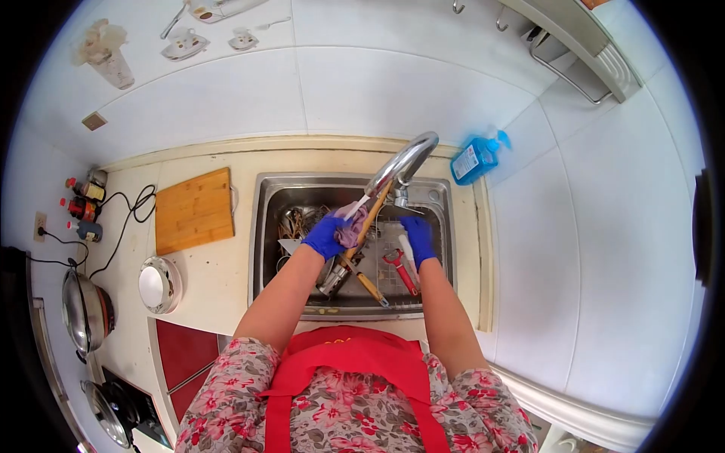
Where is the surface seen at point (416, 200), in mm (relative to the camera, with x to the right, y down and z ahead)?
(191, -91, 714)

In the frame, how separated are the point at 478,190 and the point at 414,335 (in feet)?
1.685

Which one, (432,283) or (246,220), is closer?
(432,283)

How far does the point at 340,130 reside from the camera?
63.4 centimetres

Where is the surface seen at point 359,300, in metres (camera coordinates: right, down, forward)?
(0.012, 0.242, 0.765)

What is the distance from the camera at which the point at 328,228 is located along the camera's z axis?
452mm

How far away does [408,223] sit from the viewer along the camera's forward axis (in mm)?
553

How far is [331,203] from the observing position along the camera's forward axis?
837 mm

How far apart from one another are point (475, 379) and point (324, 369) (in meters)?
0.203

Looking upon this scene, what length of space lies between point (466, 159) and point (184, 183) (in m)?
0.927

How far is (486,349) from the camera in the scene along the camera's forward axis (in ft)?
1.881

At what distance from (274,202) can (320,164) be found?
194 millimetres

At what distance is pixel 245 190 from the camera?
2.118 ft

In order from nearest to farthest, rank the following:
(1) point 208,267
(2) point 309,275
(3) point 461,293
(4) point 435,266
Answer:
(2) point 309,275 → (4) point 435,266 → (1) point 208,267 → (3) point 461,293

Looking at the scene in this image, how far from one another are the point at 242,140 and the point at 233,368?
616 millimetres

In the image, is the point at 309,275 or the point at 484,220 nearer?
the point at 309,275

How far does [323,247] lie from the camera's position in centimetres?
43.6

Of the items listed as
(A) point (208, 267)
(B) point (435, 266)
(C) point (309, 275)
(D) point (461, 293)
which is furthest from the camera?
(D) point (461, 293)

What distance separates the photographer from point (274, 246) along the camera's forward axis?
2.392 ft

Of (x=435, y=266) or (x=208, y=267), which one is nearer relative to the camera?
(x=435, y=266)

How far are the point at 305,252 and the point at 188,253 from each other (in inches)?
18.72

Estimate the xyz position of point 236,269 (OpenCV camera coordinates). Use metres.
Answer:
(-0.346, 0.117, 0.602)

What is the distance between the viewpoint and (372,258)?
849 mm
